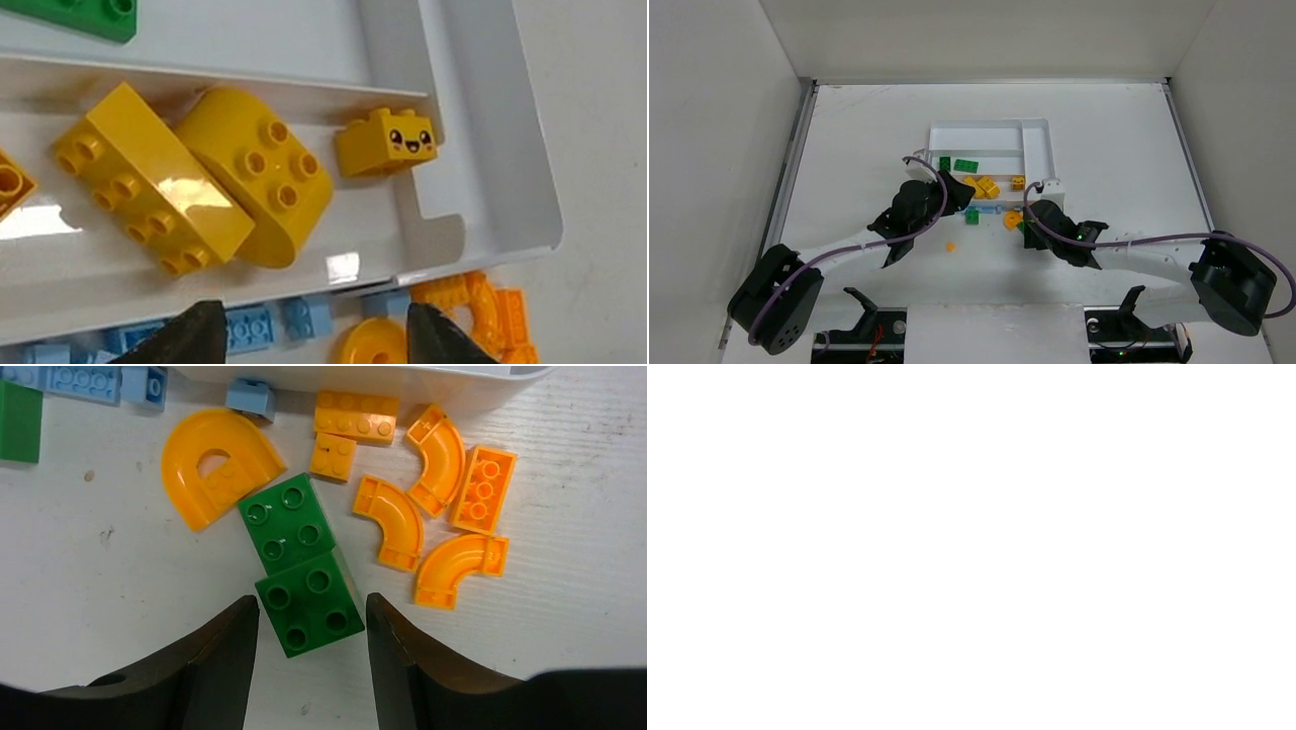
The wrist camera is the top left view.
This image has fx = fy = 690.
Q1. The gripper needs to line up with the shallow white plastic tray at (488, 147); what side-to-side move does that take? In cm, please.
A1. right 8.3

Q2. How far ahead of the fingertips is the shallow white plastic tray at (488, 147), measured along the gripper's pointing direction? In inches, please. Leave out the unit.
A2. 7.8

